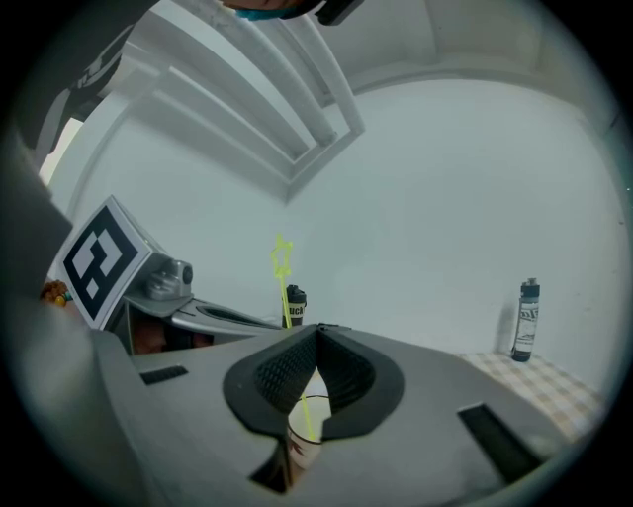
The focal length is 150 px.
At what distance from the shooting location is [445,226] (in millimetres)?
465

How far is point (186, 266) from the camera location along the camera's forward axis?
0.369ft

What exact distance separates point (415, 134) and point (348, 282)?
0.831 meters

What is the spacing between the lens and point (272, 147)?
2.754 ft

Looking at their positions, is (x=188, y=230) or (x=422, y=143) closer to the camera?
(x=188, y=230)

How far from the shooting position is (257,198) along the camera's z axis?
75.8cm

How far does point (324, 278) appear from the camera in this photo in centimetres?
69.3

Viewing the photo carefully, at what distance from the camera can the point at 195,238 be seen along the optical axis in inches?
19.91

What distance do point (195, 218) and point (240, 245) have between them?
9.42 inches

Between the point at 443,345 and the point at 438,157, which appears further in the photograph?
the point at 438,157

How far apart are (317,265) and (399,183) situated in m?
0.538

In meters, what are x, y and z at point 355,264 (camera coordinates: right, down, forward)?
(0.164, 0.055, 0.629)

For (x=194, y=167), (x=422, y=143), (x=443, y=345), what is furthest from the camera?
(x=422, y=143)

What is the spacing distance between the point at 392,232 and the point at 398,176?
27.0cm

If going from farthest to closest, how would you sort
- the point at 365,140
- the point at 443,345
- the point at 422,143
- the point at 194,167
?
1. the point at 365,140
2. the point at 422,143
3. the point at 194,167
4. the point at 443,345

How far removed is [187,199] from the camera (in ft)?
1.550

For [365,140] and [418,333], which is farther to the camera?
[365,140]

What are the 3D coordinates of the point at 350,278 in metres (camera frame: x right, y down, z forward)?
(0.143, 0.115, 0.629)

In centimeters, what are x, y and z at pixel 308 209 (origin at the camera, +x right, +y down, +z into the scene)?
(-5.2, -24.0, 82.1)

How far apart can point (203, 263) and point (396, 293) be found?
0.781 m

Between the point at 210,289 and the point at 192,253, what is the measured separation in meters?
0.165

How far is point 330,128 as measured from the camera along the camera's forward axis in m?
0.779

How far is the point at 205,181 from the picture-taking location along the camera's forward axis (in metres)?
0.529
